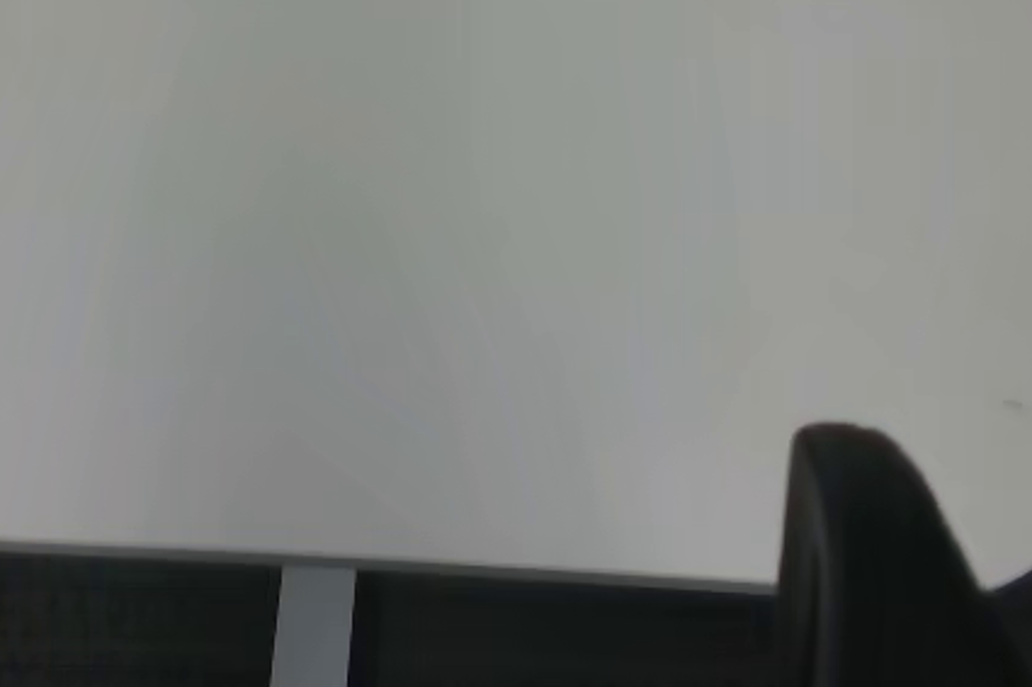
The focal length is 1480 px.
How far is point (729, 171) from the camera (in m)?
0.521
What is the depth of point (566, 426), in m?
0.482
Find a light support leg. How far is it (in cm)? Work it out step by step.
Location: (309, 666)
Endpoints: (273, 659), (348, 666)
Span in pixels = sqrt((348 - 273)**2 + (666 - 659)**2) = 75 px
Physical span ~ 6.0 cm
Distance = focal length * physical span / span in pixels = 1480 * 6.0 / 75 = 118.4 cm
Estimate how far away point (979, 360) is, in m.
0.490
